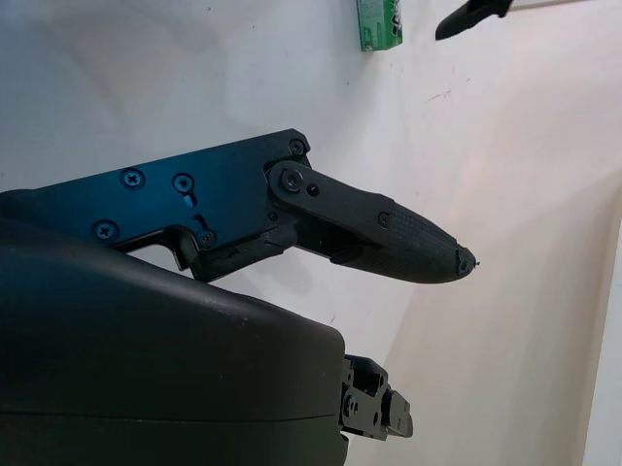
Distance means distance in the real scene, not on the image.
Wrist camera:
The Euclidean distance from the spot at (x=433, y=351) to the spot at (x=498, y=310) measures 18 cm.
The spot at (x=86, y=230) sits 7 cm from the camera.
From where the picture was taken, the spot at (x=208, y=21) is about 24 cm away.
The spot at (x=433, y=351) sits 86 cm from the camera.
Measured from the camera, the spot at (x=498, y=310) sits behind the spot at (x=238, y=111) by 61 cm.
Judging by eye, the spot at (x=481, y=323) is 87 cm from the camera.
